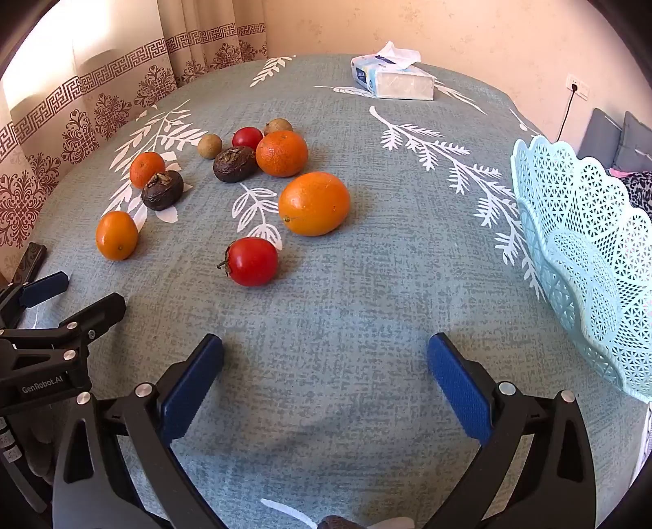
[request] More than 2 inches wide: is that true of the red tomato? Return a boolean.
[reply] False
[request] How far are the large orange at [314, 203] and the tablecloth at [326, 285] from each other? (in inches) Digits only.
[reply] 1.7
